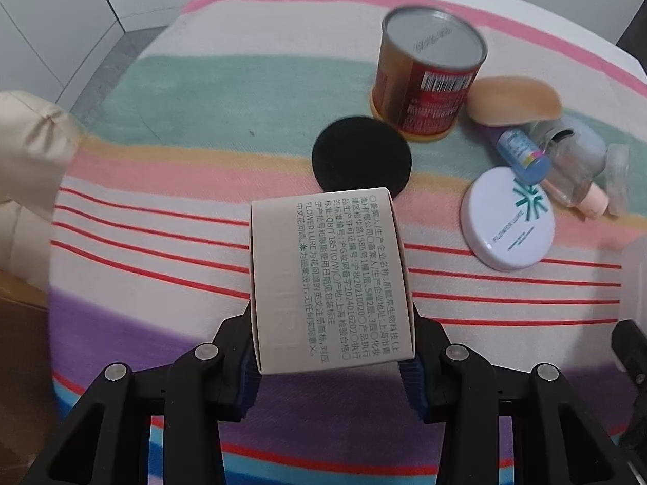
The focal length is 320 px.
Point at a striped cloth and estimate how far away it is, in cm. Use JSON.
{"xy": [152, 226], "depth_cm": 16.2}
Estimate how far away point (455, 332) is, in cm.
14.1
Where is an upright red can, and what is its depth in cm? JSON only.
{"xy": [426, 72], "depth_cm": 13.0}
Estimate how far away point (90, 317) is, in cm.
13.8
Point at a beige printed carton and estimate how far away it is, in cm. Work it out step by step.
Position in the image: (329, 277)
Edges: (251, 289), (406, 273)
Size in pixels = √((406 − 251)² + (289 − 273)²) = 156 px
Real size ≈ 4.2 cm
Depth = focal length × real size / size in pixels = 320 × 4.2 / 156 = 8.6 cm
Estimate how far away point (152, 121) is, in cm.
18.8
